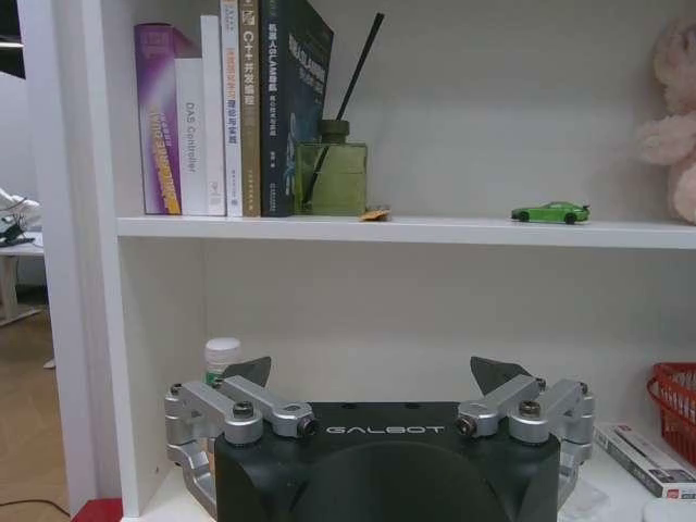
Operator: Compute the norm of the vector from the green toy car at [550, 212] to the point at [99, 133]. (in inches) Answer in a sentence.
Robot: A string stretched from the green toy car at [550, 212] to the point at [99, 133] would measure 19.0 inches.
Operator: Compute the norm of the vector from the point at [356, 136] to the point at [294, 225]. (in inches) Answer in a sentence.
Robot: A string stretched from the point at [356, 136] to the point at [294, 225] would measure 10.7 inches.
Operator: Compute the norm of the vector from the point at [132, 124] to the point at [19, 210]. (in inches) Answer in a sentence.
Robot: A string stretched from the point at [132, 124] to the point at [19, 210] would measure 108.4 inches.
